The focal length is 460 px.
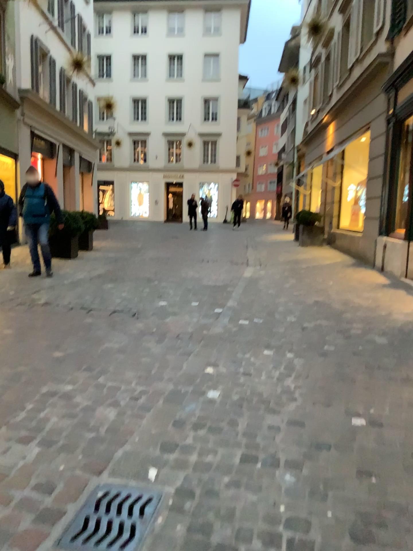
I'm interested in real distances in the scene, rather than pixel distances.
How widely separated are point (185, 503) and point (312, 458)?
29.0 inches

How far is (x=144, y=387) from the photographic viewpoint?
319 centimetres

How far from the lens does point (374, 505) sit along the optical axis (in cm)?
197

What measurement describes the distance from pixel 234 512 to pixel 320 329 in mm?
3061

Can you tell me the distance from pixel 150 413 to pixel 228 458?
66cm

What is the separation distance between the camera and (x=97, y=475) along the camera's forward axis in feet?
7.04

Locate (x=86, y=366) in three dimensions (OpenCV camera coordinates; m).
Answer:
(-0.94, 0.76, 3.57)

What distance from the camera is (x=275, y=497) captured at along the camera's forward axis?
2.03 meters

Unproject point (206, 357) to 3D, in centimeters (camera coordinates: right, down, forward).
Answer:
(1, 74, 385)

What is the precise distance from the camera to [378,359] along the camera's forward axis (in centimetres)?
392

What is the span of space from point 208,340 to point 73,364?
1.30 metres

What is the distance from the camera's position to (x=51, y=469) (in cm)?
219

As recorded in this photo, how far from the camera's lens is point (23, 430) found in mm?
2557

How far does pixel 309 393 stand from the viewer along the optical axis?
3.17 metres

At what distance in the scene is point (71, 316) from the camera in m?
4.97

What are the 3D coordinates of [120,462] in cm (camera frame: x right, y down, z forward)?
(-42, 96, 226)
